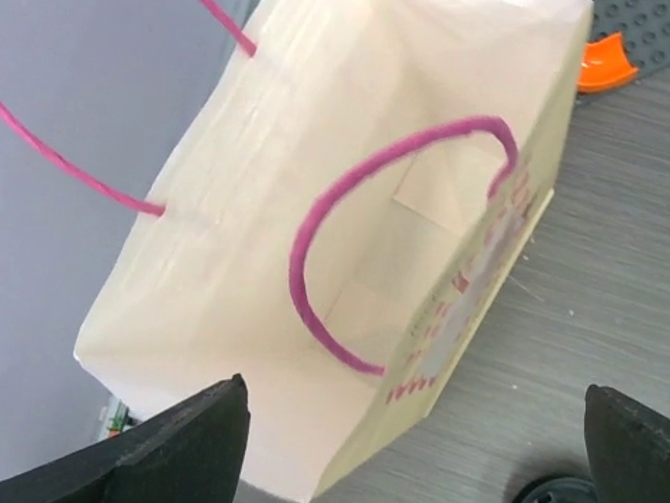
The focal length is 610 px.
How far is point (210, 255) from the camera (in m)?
0.282
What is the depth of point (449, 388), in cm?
48.9
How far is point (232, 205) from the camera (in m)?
0.278
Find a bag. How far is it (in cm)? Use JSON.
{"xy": [382, 123], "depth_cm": 36.9}
